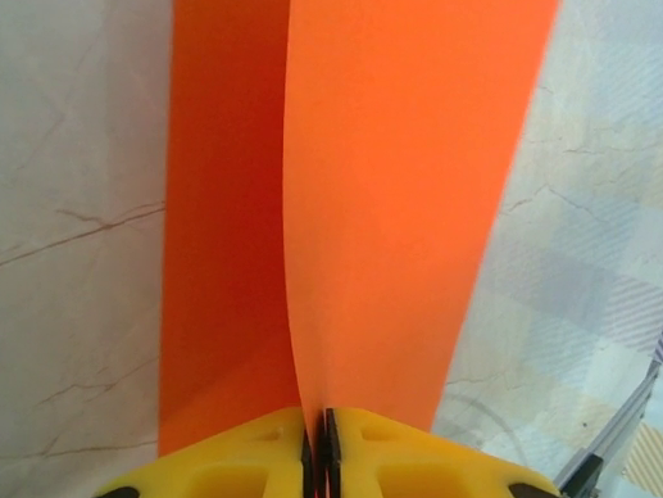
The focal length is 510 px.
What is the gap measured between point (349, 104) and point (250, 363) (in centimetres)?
5.8

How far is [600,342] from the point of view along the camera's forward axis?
34.7 centimetres

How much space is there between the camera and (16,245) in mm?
69

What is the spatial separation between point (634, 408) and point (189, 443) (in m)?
0.596

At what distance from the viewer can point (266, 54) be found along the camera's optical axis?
86 millimetres

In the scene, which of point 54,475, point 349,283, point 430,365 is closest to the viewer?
point 54,475

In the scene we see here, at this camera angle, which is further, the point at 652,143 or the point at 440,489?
the point at 652,143

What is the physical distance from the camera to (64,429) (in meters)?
0.083

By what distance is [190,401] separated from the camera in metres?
0.100

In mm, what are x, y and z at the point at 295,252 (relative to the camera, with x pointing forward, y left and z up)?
(106, 8, -1)

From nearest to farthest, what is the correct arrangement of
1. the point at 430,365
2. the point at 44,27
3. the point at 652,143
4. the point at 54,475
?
the point at 44,27
the point at 54,475
the point at 430,365
the point at 652,143

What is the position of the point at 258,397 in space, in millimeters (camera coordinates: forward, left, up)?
(111, 16, -33)

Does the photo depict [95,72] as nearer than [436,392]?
Yes

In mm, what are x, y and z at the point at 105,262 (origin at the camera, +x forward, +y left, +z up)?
(79, 36, -2)

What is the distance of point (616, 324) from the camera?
1.200 ft

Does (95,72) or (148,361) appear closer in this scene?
(95,72)

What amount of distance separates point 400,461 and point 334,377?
5.9 cm

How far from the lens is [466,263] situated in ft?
0.546

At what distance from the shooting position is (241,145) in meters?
0.089

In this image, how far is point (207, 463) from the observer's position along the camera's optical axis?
0.069m

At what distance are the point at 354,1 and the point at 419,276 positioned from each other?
0.254 feet

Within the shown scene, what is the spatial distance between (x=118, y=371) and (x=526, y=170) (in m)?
0.149

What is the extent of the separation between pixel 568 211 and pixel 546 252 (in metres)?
0.021
